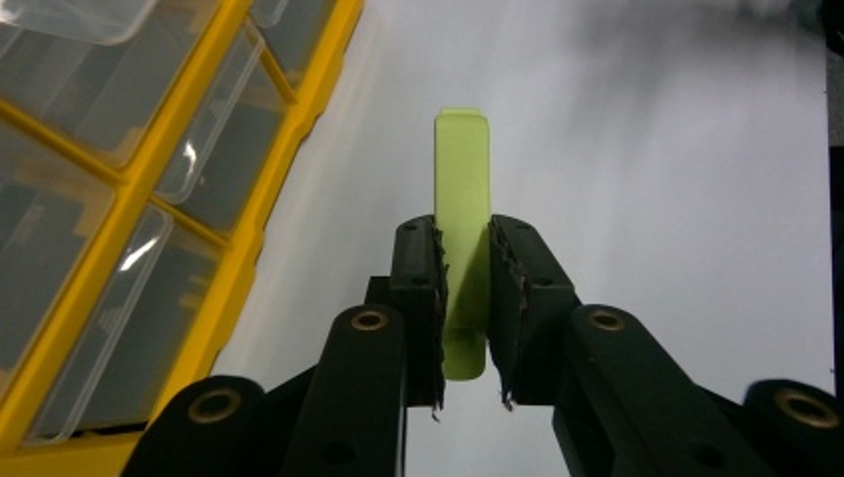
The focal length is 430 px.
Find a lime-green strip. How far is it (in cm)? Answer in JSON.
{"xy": [460, 152], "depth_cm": 10.2}
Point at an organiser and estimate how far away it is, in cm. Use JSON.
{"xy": [54, 199], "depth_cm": 17.4}
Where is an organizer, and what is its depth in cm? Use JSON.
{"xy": [156, 124], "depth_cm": 21.4}
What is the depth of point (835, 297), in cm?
26.9
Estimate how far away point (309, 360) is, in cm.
28.5
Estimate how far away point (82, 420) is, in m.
0.21
